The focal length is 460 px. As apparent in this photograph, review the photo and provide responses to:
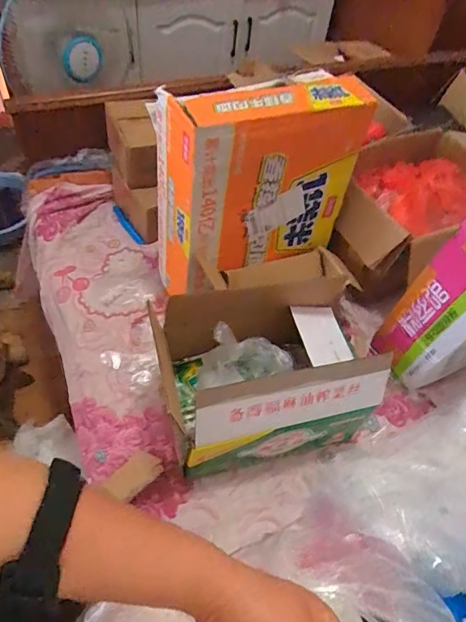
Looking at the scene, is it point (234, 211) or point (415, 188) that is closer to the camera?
point (234, 211)

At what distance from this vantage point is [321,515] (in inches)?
31.18

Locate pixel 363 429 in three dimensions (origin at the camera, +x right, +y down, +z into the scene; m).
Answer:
(0.259, 0.236, 0.915)

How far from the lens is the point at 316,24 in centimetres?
205.1

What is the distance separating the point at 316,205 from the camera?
93.8 centimetres

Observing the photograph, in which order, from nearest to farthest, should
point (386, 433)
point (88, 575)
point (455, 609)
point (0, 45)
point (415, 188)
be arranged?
point (88, 575) → point (455, 609) → point (386, 433) → point (415, 188) → point (0, 45)

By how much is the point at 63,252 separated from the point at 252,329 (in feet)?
1.706

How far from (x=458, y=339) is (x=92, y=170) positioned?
932 mm

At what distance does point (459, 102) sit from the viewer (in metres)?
1.448

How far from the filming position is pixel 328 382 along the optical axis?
0.715m

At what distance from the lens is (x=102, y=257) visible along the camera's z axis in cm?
107.8

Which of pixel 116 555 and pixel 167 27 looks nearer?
pixel 116 555

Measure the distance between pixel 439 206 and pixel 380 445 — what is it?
1.821 ft

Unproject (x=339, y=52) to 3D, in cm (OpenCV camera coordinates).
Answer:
(41.2, -99.9, 178.1)

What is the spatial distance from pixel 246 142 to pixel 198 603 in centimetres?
63.4

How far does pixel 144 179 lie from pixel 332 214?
0.449 metres

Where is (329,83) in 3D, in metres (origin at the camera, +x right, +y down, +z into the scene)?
(0.171, -0.404, 0.818)

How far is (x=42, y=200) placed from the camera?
1123 mm

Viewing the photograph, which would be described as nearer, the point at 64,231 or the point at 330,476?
the point at 330,476

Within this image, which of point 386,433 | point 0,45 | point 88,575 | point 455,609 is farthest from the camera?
point 0,45

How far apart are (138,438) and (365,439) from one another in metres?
0.436

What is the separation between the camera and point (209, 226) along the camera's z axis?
0.837 metres

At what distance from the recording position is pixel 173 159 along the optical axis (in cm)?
79.5
